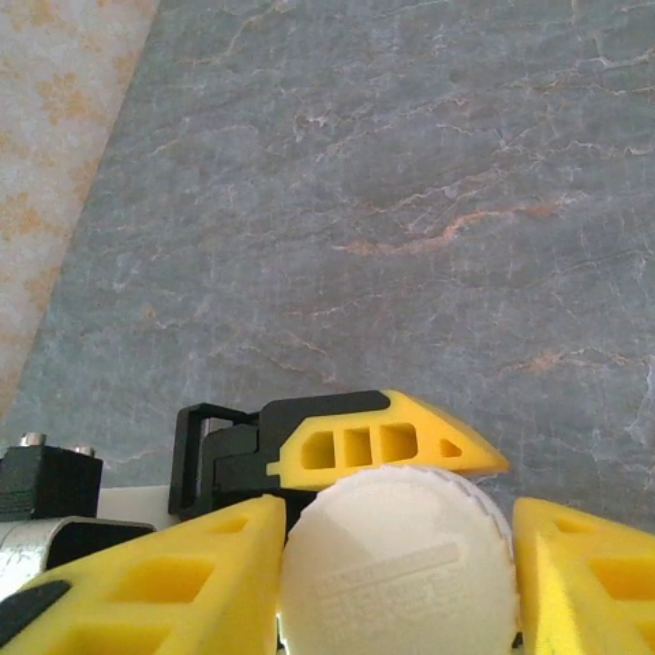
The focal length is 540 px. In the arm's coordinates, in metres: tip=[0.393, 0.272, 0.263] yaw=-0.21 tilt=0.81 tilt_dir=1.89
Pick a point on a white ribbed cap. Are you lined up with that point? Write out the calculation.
White ribbed cap: pixel (400, 565)
Going straight down, the gripper lands at: (403, 523)
Gap right in the picture ≈ 0.002 m
Gap up in the picture ≈ -0.006 m
Picture right, in the arm's axes = (cos(yaw), sin(yaw)) = (cos(-0.21), sin(-0.21)) = (0.978, -0.208)
Picture up, in the arm's axes = (-sin(yaw), cos(yaw)) = (0.208, 0.978)
Move = gap right · picture right + gap up · picture up = 0.002 · (0.978, -0.208) + (-0.006) · (0.208, 0.978) = (0.001, -0.006) m
New position = tip + move = (0.393, 0.272) + (0.001, -0.006) = (0.394, 0.266) m
Distance to move = √(0.001² + (-0.006)²) = 0.006 m
Lined up (within 0.02 m)? 0.006 < 0.02, so yes
